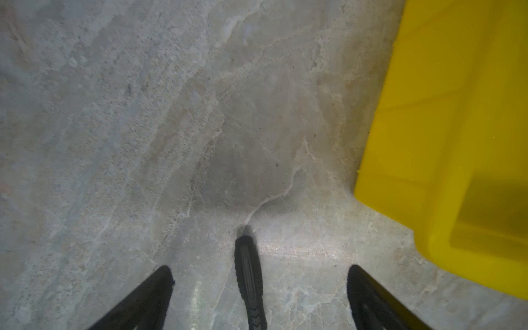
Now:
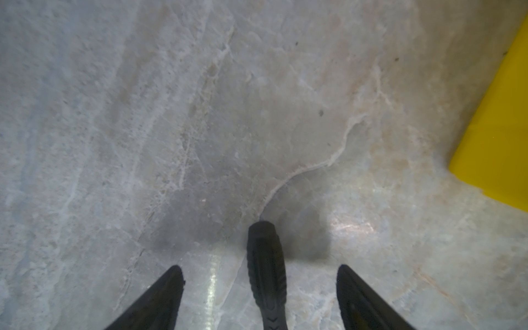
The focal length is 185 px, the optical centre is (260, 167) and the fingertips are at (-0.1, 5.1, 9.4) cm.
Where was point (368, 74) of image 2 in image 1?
[301, 143]
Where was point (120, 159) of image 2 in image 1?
[146, 198]
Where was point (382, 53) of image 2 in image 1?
[307, 132]
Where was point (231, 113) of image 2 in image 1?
[222, 166]
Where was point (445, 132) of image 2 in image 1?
[348, 173]
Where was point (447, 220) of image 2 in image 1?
[360, 227]
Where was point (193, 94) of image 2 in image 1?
[199, 156]
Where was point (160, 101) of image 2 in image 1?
[177, 160]
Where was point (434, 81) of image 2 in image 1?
[336, 146]
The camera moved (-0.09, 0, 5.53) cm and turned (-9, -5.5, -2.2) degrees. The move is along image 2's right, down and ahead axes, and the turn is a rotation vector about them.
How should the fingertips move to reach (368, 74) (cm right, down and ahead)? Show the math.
Same point in image 1: (301, 143)
Lens distortion: small
With the camera's turn undone = (301, 143) rotated by (9, 5.5, 2.2) degrees = (323, 114)
Shift in x = 323 - 368 = -45 px
Pixels from centre = 323 - 260 = 63 px
Depth = (focal length · move right - pixels from centre · move ahead) / shift = (185 · (-0.09) - 63 · 5.53) / (-45) = (-16.65 - 348.39) / (-45) = -365.04 / (-45) = 8.1 cm
Right of the camera ≈ 4.8 cm
Down from the camera ≈ -3.8 cm
From the fingertips = (right, down, depth) - fingertips = (4.8, -3.8, 8.1) - (-0.1, 5.1, 9.4) = (4.9, -8.9, -1.3) cm
Would closing now pinch that exact spot? no
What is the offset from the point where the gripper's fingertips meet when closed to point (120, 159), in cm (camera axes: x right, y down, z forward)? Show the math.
Same point in image 1: (146, 198)
Lens distortion: small
With the camera's turn undone = (146, 198) rotated by (9, 5.5, 2.2) degrees = (170, 164)
Shift in x = 170 - 120 = 50 px
Pixels from centre = 170 - 260 = -90 px
Depth = (focal length · move right - pixels from centre · move ahead) / shift = (185 · (-0.09) - (-90) · 5.53) / 50 = (-16.65 - (-497.7)) / 50 = 481.05 / 50 = 9.6 cm
Right of the camera = (x - centre x) · depth / focal length = (120 - 260) · 9.6 / 185 = -7.3 cm
Down from the camera = (y - centre y) · depth / focal length = (159 - 167) · 9.6 / 185 = -0.4 cm
From the fingertips = (right, down, depth) - fingertips = (-7.3, -0.4, 9.6) - (-0.1, 5.1, 9.4) = (-7.2, -5.5, 0.2) cm
Would closing now pinch that exact spot? no
